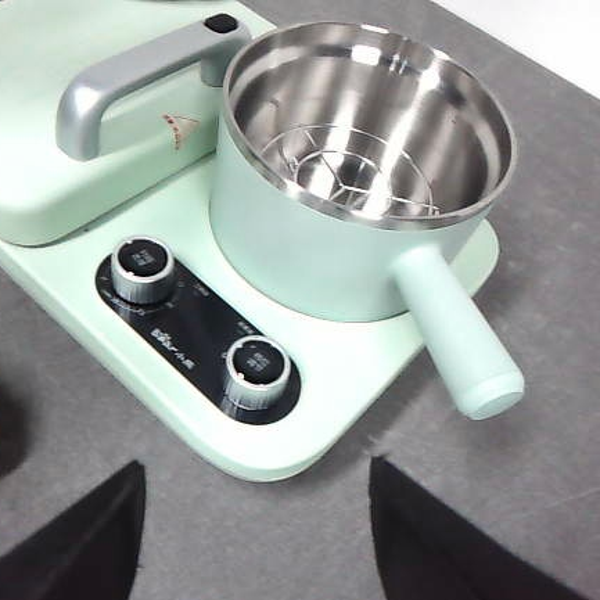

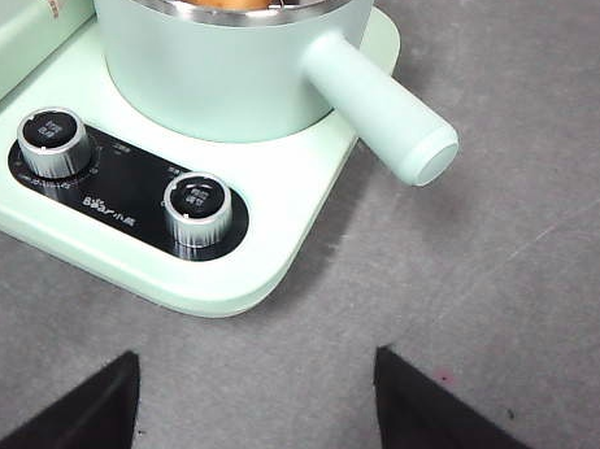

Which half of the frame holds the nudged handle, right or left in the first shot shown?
left
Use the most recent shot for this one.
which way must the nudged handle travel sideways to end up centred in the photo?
left
